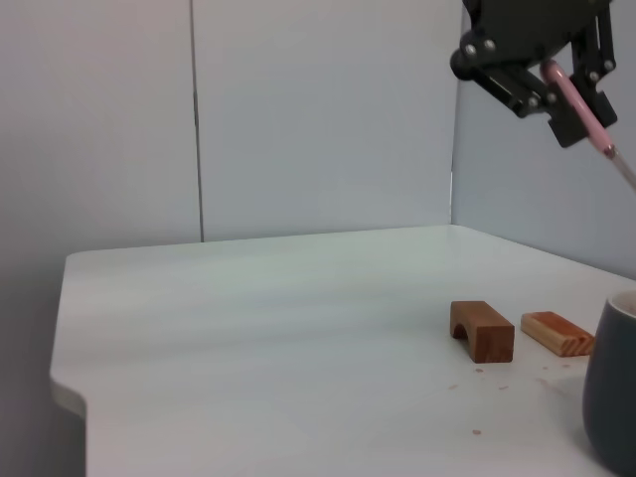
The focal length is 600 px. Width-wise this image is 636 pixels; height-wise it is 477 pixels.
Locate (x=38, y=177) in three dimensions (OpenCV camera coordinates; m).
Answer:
(-0.361, -0.079, 0.766)

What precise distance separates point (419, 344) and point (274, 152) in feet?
1.50

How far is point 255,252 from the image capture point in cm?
78.9

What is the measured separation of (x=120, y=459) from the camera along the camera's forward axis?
32.6 cm

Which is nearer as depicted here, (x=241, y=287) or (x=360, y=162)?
(x=241, y=287)

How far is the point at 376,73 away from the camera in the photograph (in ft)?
2.93

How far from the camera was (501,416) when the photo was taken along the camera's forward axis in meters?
0.38

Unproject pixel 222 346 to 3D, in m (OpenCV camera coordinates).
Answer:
(-0.082, 0.085, 0.481)

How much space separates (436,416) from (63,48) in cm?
64.1

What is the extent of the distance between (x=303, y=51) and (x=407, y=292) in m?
0.41

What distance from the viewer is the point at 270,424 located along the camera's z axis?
0.36 m

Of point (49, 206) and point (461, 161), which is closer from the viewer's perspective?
point (49, 206)

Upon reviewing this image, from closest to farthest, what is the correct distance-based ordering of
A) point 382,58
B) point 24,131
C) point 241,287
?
point 241,287 → point 24,131 → point 382,58

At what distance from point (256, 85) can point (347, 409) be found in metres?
0.57

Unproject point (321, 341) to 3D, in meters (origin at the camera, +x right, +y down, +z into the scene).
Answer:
(-0.003, 0.083, 0.493)

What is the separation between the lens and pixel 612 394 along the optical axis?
0.31 m

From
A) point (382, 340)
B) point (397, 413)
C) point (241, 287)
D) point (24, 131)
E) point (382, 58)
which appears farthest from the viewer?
point (382, 58)

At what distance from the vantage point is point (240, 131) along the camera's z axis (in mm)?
843

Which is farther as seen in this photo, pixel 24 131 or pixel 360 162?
pixel 360 162

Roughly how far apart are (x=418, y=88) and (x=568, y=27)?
1.936 ft

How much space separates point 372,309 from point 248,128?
0.38 m

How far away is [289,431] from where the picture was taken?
35.5cm

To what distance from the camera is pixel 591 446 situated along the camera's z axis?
0.34 metres
